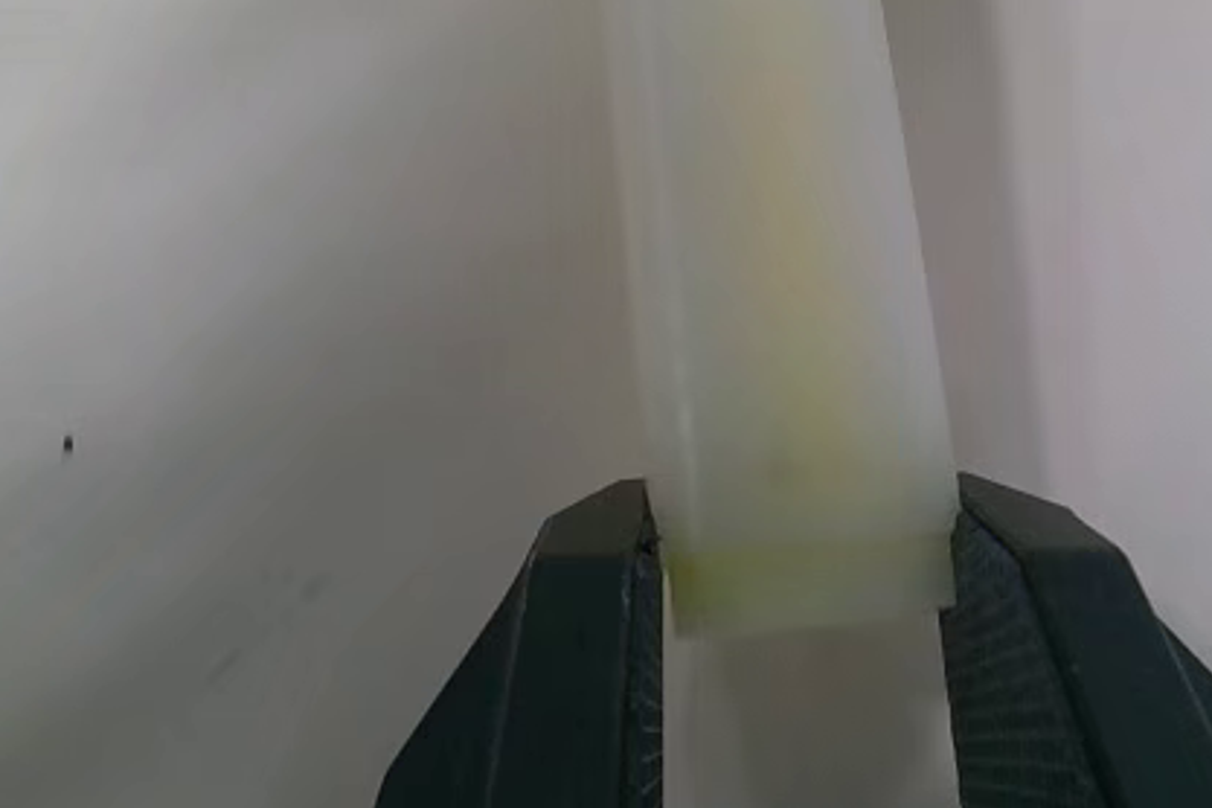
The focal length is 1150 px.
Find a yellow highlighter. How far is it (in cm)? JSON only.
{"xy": [786, 347], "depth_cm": 8.6}
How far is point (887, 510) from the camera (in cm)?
8.4
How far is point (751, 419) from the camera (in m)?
0.085
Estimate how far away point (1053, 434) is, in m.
0.122
